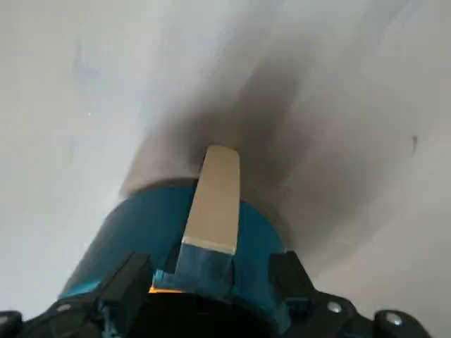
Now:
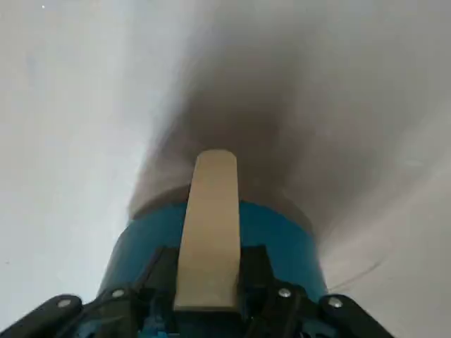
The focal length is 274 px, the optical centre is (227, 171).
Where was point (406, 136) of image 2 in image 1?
[337, 223]
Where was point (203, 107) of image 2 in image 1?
[190, 186]
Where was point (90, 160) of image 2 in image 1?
[101, 209]
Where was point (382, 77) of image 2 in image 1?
[318, 183]
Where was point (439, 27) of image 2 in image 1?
[353, 160]
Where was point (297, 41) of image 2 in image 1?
[259, 156]
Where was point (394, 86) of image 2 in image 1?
[327, 190]
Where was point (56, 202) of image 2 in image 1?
[67, 234]
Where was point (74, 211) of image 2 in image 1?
[80, 242]
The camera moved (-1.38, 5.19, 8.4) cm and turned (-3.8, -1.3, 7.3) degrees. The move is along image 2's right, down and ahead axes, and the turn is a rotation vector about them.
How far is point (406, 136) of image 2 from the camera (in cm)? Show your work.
In image 1: (337, 223)
Lens distortion: small
Corrected for the turn = (337, 223) rotated by (3.8, 1.3, -7.3) degrees = (348, 190)
Disparity in x = 348 - 406 = -58 px
Pixels from centre = 348 - 227 = 121 px
Depth = (focal length * move right - pixels from centre * move ahead) / disparity = (274 * (-1.38) - 121 * 8.4) / (-58) = (-378.12 - 1016.4) / (-58) = -1394.52 / (-58) = 24.0 cm
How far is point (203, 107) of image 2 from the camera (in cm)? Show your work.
In image 1: (190, 186)
Lens distortion: small
Corrected for the turn = (190, 186) rotated by (3.8, 1.3, -7.3) degrees = (197, 172)
Disparity in y = 172 - 107 = 65 px
Pixels from centre = 172 - 171 = 1 px
Depth = (focal length * move down - pixels from centre * move ahead) / disparity = (274 * 5.19 - 1 * 8.4) / 65 = (1422.06 - 8.4) / 65 = 1413.66 / 65 = 21.7 cm
